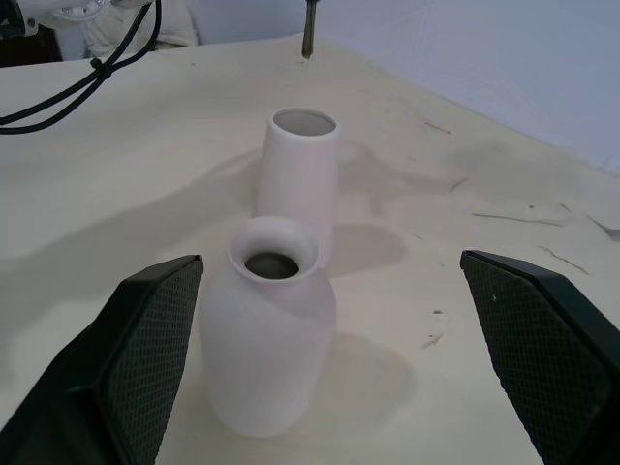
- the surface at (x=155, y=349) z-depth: 2.8 inches
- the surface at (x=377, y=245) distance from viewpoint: 15.7 inches
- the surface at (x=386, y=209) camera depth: 17.6 inches
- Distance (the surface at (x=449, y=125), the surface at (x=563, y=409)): 26.2 inches
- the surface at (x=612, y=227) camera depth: 19.1 inches
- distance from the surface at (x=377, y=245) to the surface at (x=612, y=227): 13.1 inches
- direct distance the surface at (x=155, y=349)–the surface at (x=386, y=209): 15.7 inches
